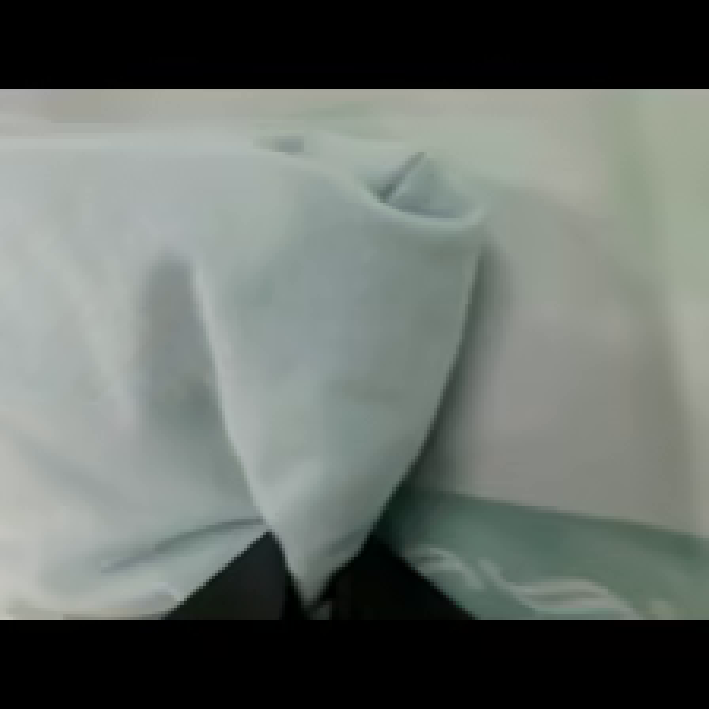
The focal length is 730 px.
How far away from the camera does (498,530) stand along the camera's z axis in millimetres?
142

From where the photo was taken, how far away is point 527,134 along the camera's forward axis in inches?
4.39

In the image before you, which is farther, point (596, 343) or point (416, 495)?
point (416, 495)

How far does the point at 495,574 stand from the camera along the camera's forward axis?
0.472ft

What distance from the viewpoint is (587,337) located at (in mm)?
117

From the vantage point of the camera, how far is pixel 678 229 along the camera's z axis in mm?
102

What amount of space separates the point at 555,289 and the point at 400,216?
3.1cm

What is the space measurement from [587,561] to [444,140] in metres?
0.079

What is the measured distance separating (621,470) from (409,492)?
0.147ft

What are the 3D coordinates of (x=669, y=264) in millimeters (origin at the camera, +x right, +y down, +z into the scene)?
(52, -19, 105)

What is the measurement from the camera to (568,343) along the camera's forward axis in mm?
120

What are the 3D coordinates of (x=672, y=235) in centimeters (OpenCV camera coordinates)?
(5.2, -2.3, 10.3)

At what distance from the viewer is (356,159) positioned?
0.136 meters

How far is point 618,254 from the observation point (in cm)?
10.9

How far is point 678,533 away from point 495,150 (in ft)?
0.226

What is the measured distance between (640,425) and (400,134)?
64mm

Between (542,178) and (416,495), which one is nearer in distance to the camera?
(542,178)

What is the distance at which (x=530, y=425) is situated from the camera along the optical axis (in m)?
0.130

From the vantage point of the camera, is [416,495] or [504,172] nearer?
[504,172]

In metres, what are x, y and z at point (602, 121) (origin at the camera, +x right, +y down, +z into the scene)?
(0.042, -0.039, 0.104)
